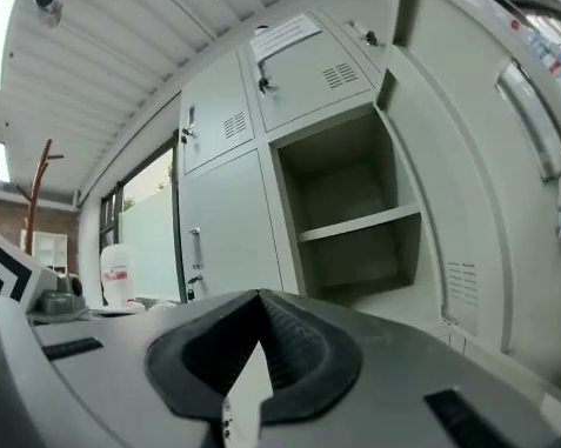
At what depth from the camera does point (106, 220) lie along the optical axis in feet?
8.274

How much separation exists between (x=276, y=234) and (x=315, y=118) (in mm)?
259

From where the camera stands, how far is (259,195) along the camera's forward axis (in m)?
0.378

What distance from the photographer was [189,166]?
1.559 feet

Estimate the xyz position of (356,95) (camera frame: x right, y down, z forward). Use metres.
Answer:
(0.167, -0.261, 0.305)

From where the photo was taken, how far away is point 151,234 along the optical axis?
172.4 cm

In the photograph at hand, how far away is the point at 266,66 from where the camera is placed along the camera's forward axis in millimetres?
395

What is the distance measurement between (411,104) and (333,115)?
0.155 meters

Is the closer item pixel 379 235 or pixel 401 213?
pixel 401 213

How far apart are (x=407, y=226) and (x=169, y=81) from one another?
82.78 inches

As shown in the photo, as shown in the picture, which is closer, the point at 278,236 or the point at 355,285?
the point at 278,236

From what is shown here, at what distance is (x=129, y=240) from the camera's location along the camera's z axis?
6.392 feet

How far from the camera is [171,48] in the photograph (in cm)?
93.8

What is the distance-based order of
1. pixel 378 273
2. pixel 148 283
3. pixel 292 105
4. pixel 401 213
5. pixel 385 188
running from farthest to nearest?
pixel 148 283 > pixel 378 273 > pixel 385 188 > pixel 292 105 > pixel 401 213

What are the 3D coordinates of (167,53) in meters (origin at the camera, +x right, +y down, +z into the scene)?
(-0.972, -1.504, 0.965)

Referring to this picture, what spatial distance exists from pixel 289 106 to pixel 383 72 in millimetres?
215

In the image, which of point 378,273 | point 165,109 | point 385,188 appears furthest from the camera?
point 165,109

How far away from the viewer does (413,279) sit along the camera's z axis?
44.9 cm

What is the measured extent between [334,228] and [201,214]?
0.328 meters

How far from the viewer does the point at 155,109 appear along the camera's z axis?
1.343 metres

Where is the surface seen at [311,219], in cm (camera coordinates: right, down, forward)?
(12.8, -1.9, 74.2)

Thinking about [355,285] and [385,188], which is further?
[355,285]

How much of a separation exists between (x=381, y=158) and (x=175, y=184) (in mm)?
1689
